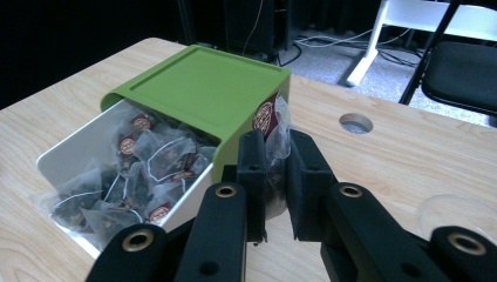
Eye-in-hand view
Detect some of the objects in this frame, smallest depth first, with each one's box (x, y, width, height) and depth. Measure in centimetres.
1. clear plastic cup: [416, 194, 81, 52], 28.4 cm
2. black chair: [399, 0, 98, 116], 77.1 cm

